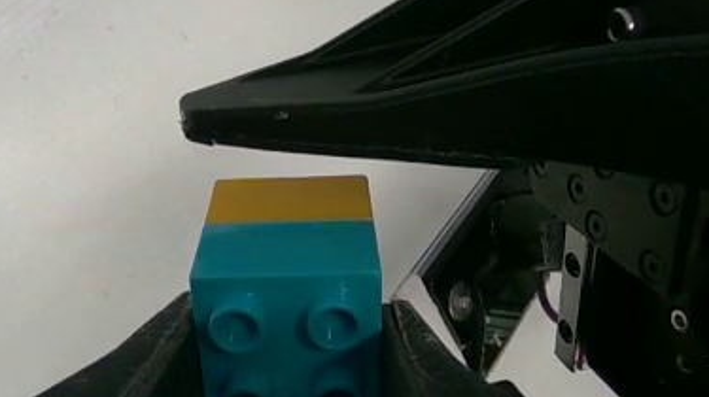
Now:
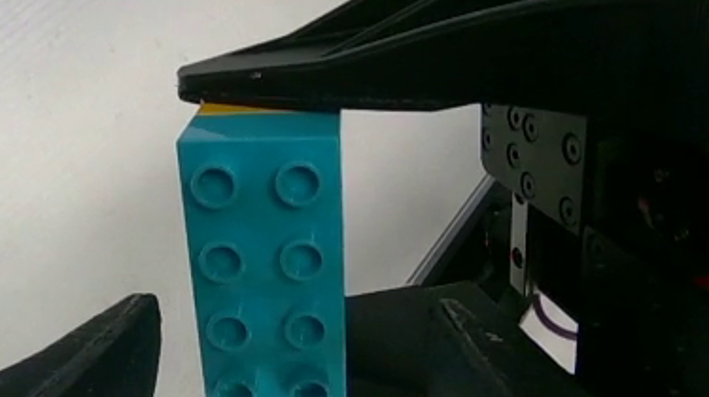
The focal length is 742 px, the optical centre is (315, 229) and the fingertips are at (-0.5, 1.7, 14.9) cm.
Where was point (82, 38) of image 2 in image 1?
[80, 16]
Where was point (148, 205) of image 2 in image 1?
[149, 195]
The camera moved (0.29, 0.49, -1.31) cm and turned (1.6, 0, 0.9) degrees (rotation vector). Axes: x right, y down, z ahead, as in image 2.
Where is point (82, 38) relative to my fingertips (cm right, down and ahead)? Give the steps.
In image 1: (80, 16)
Lens distortion: small
With the camera's turn undone = (80, 16) rotated by (-1.6, 0, -0.9) degrees = (79, 42)
Parallax in y = 42 - 38 = 4 px, too small to triangulate
Estimated depth ~ 36.1 cm
Right of the camera = (x - centre x) * depth / focal length = (82 - 315) * 36.1 / 742 = -11.3 cm
Down from the camera = (y - centre y) * depth / focal length = (38 - 229) * 36.1 / 742 = -9.3 cm
Offset = (right, down, depth) - fingertips = (-11.3, -9.3, 36.1) - (-0.5, 1.7, 14.9) = (-10.8, -11.0, 21.2) cm
Between the fingers? no
